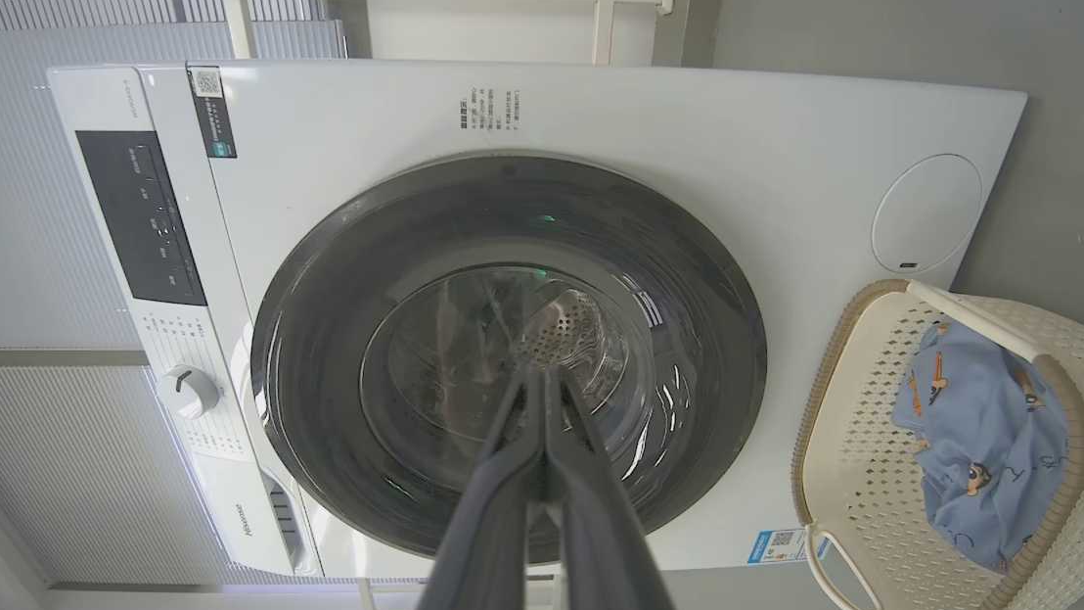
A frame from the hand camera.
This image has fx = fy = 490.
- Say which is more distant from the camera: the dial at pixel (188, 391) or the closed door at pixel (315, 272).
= dial
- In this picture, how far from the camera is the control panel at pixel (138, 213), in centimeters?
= 39
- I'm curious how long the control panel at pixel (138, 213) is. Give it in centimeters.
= 15
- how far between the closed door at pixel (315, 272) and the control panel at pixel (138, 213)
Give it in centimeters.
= 16
